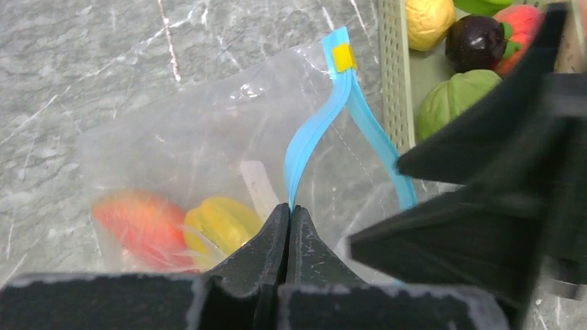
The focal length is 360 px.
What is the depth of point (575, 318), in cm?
40.4
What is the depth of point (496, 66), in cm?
38.5
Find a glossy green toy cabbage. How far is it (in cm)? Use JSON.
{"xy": [456, 94], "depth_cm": 35.0}
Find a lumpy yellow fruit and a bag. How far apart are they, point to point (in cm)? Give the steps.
Lumpy yellow fruit: pixel (429, 2), depth ≈ 37.1 cm
Bag: pixel (254, 143), depth ≈ 38.3 cm
Difference in the image plane ≈ 23.3 cm
Depth difference = 38.3 - 37.1 = 1.2 cm
Distance = √(difference in the image plane² + depth difference²) = √(23.3² + 1.2²) = 23.3 cm
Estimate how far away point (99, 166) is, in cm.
35.1
